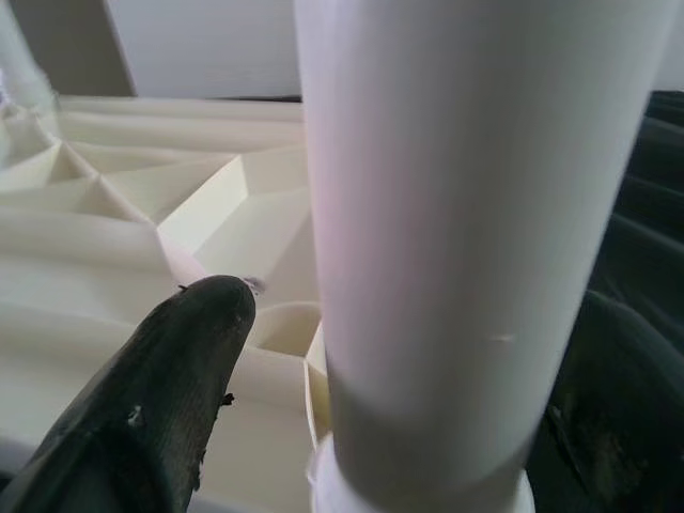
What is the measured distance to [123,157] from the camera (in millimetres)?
306

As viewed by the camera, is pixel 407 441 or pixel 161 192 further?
pixel 161 192

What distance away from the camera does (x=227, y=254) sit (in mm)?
225

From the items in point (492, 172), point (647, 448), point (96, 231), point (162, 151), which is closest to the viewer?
point (492, 172)

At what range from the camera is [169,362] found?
65 mm

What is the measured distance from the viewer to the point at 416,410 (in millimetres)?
58

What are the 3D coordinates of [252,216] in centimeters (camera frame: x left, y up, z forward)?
(5.3, 2.1, 25.9)

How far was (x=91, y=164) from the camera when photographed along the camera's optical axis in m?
0.306

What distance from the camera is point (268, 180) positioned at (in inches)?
11.11

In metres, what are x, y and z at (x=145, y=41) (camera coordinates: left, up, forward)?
(0.229, 0.246, 0.502)

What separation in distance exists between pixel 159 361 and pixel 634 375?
0.070 m

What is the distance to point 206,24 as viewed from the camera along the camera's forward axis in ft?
1.568

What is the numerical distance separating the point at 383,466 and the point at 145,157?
29.6 cm

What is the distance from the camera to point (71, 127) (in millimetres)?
356

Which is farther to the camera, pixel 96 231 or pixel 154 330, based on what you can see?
pixel 96 231

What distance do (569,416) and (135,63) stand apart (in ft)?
1.931

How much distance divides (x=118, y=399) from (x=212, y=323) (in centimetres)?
2.2

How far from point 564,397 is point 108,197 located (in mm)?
259

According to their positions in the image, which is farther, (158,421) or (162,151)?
(162,151)

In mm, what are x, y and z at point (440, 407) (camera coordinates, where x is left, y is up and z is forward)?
(-13, -21, 57)

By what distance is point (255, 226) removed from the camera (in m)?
0.248

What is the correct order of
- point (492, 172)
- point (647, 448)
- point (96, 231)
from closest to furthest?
1. point (492, 172)
2. point (647, 448)
3. point (96, 231)

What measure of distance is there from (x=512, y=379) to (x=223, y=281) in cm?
5.9
